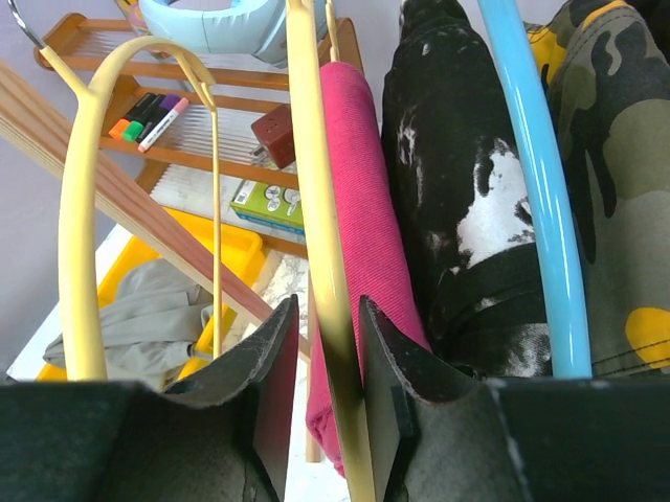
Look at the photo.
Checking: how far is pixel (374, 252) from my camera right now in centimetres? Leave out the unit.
19.8
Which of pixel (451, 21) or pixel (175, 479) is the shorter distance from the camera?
pixel (175, 479)
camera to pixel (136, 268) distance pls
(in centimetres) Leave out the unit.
68.5
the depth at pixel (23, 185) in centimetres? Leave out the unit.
71.1
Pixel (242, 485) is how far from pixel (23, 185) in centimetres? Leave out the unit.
84.8
